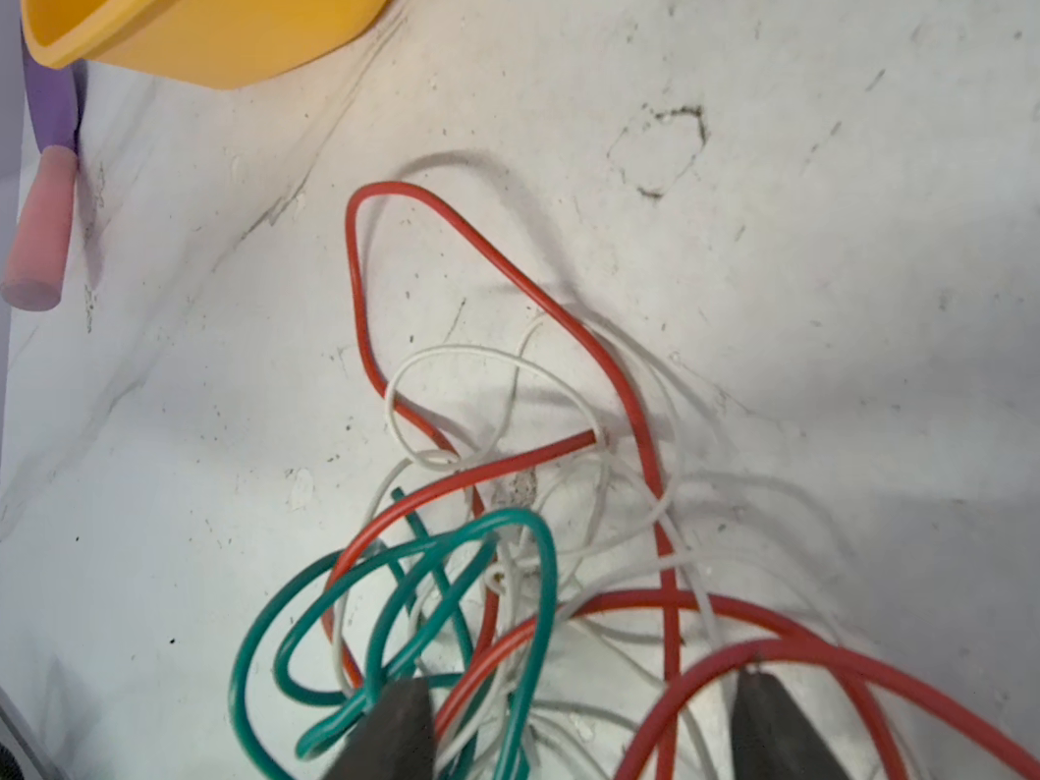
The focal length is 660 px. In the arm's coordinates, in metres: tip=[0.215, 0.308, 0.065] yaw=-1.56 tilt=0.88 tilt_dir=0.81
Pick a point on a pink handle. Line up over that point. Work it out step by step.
Pink handle: pixel (39, 249)
Spot straight below the gripper: (718, 626)
Gap right in the image ≈ -0.374 m
Gap up in the image ≈ 0.118 m
Image right, in the arm's axes = (cos(yaw), sin(yaw)) = (cos(-1.56), sin(-1.56)) = (0.011, -1.000)
Image up, in the arm's axes = (-sin(yaw), cos(yaw)) = (1.000, 0.011)
Move = gap right · image right + gap up · image up = -0.374 · (0.011, -1.000) + 0.118 · (1.000, 0.011) = (0.114, 0.375) m
Target = tip + move = (0.215, 0.308) + (0.114, 0.375) = (0.329, 0.683) m
Length of the move = √(0.114² + 0.375²) = 0.392 m
Lined up before moving (within 0.02 m)? 0.392 ≥ 0.02, so no
